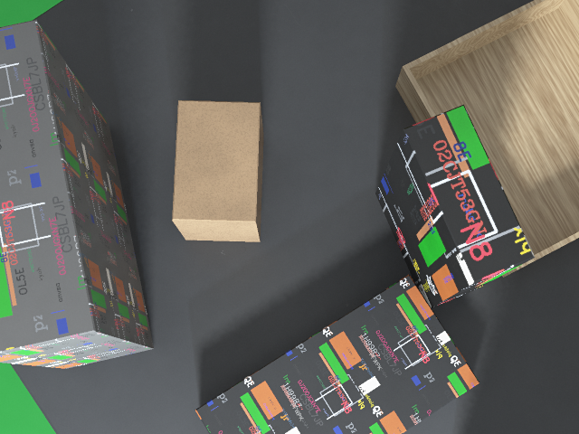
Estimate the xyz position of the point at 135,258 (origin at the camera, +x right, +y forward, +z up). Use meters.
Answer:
(-0.114, 0.706, -0.031)

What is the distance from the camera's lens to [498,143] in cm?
72.2

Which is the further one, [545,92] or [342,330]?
[545,92]

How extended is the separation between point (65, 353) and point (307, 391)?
0.569 feet

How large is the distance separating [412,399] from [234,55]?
0.293 m

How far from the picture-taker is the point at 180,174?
2.078 feet

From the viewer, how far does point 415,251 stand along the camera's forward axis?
65.2cm

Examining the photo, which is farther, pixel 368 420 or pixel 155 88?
pixel 155 88

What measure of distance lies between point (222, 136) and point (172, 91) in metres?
0.113

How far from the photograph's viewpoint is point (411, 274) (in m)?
0.706

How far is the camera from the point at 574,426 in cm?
68.8

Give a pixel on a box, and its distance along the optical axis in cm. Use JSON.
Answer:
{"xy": [352, 375], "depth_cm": 66.0}

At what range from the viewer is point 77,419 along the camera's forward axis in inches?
27.14

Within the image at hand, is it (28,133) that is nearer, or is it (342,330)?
(28,133)

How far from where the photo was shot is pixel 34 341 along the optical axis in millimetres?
488

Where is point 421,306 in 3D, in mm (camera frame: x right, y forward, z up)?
(93, 669, -63)

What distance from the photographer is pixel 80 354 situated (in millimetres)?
607

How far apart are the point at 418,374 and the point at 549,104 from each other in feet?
0.768
